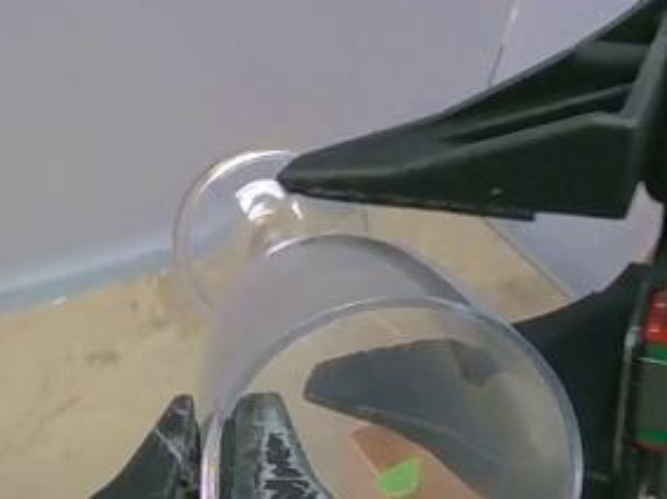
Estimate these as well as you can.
(1) Estimate the true distance between the point at [10, 422] and the point at [609, 123]. No need to be exact. Reply in plain English.
Solution: Measured in 3D, the distance from the point at [10, 422] to the point at [609, 123] is 57 cm.
(2) How far away from the viewer does the point at [453, 36] sit? No need to be exact. Reply in plain English.
Solution: Looking through the camera, the point at [453, 36] is about 92 cm away.
(3) How far away from the viewer does the point at [609, 123] sit? No need to be exact. Reply in plain English.
Solution: From the viewpoint of this photo, the point at [609, 123] is 20 cm away.
(4) How long would a straight line from the point at [453, 36] to the point at [531, 330] be? No need to be exact. Reply in plain English.
Solution: The point at [453, 36] and the point at [531, 330] sit about 69 cm from each other.
(5) Please report the distance between the lens and the point at [241, 125]. No need to be exact. Reply in plain English.
Solution: The depth of the point at [241, 125] is 83 cm.
(6) The point at [531, 330] vs the point at [10, 422]: is the first one nearer the camera? Yes or no?
Solution: yes
(7) I'd like the distance from the camera to the point at [456, 203]. No need to be exact. Reply in plain English.
Solution: The camera is separated from the point at [456, 203] by 22 cm.
(8) Camera distance of the point at [104, 76]? No need to be exact. Reply in plain English.
Solution: From the lens, the point at [104, 76] is about 71 cm away.
